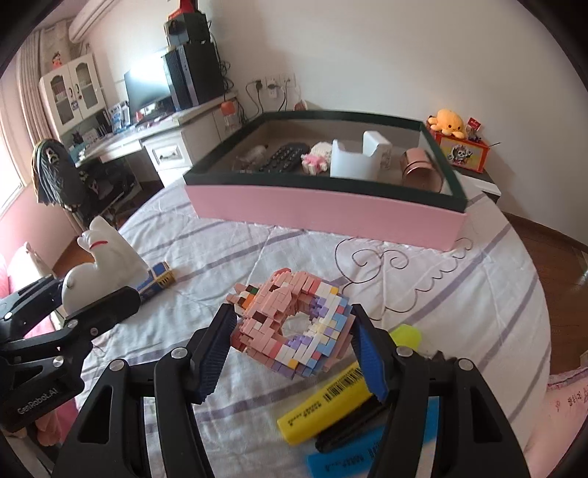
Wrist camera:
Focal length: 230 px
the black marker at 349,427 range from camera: 9.4 cm.
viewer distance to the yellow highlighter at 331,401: 10.4 cm.
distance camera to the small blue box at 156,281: 18.3 cm.
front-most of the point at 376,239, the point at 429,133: The point at 376,239.
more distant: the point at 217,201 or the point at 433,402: The point at 217,201.
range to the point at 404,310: 14.8 cm.
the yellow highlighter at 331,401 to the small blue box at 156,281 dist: 17.5 cm.
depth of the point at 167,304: 17.8 cm.
